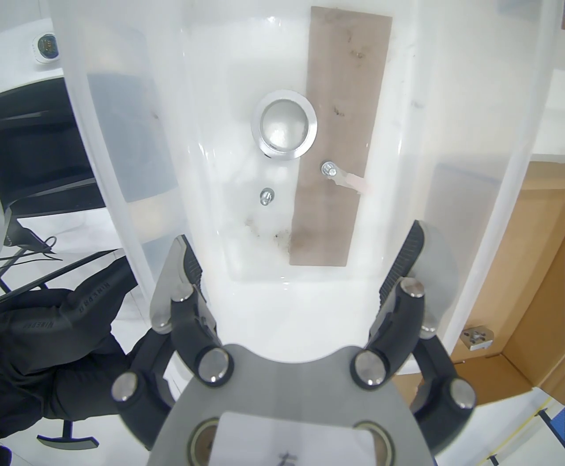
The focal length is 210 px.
Measured from the camera, the tabbed bolt at <328, 169> is 18.6 cm away.
Seen from the camera, the round cap at <283, 124> lies at a depth of 16.9 cm.
The front-to-back separation from pixel <203, 366> back to the brown strip at <340, 131> is 12.0 cm.
Between pixel <84, 208> and the small bolt at <266, 195>, the one lying at greater depth is pixel <84, 208>.
From where the picture was taken, pixel <378, 174> is about 19.4 cm away.
The estimated distance from pixel <258, 292> to the brown strip at <340, 131> is 18.6 cm.
Along the camera's viewing axis, pixel <258, 292> is 24.1 cm out.
